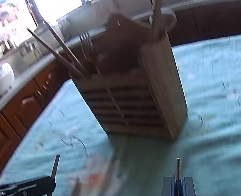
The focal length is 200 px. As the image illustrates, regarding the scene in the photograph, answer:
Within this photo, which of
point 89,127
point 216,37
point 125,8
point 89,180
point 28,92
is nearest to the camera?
point 89,180

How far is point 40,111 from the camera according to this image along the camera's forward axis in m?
1.329

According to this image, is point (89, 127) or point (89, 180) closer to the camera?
point (89, 180)

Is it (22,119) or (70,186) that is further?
(22,119)

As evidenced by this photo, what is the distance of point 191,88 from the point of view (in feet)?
1.199

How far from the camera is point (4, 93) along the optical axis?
1.240 meters

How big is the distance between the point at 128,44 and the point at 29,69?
1493 millimetres

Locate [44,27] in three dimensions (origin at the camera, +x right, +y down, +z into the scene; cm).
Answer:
(-77.3, -69.6, 179.1)

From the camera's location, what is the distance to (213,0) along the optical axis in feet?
3.332

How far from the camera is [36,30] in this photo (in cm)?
181.9

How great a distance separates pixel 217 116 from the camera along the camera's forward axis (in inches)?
10.66

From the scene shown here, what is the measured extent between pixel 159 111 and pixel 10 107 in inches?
45.42

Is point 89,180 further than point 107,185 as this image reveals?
Yes

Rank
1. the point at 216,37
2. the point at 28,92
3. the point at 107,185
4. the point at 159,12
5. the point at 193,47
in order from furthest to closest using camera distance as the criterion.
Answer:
the point at 28,92, the point at 216,37, the point at 193,47, the point at 107,185, the point at 159,12

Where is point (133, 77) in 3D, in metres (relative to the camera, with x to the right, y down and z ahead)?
(0.015, -0.025, 0.238)

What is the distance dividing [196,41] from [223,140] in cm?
111.1

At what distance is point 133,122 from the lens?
0.295m

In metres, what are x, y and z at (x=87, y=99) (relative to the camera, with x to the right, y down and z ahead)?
(-0.054, 0.002, 0.327)

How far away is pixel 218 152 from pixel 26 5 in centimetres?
262.4

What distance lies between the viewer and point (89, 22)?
1932mm

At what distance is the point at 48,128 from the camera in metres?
0.504

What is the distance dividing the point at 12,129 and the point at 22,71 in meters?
0.821

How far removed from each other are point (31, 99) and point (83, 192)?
1170 millimetres
